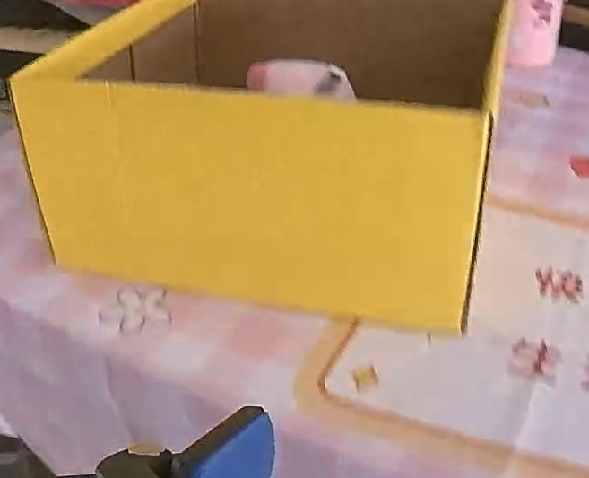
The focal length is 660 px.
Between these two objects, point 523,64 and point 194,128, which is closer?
point 194,128

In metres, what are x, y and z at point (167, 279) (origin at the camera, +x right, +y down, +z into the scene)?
(-0.069, 0.021, 0.357)

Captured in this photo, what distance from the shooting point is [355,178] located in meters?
0.28

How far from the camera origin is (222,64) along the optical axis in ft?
1.67

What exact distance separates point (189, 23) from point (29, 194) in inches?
6.70

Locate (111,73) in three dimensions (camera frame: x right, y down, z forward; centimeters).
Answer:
(-11.7, -10.1, 40.1)

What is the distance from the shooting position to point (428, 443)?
0.27 meters

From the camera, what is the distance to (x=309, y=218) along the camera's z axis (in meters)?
0.30

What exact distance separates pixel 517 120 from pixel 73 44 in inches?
13.90

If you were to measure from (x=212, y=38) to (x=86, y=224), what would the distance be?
0.21 m

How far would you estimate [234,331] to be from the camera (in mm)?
333

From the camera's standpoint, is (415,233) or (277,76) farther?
(277,76)

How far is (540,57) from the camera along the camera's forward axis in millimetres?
621

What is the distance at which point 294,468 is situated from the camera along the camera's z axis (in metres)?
0.29

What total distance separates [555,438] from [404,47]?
0.29m

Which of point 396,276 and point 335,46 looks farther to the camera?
point 335,46

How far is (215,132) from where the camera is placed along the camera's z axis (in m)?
0.29

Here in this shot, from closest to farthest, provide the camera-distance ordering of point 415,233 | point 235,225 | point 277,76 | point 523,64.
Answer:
point 415,233 → point 235,225 → point 277,76 → point 523,64

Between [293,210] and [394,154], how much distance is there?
56mm

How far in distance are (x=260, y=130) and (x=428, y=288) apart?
10.7 cm

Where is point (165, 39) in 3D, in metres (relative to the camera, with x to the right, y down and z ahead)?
(-0.096, -0.140, 0.458)

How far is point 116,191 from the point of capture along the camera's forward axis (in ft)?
1.09

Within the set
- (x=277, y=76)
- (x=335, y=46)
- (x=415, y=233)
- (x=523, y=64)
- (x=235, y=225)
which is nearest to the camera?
(x=415, y=233)
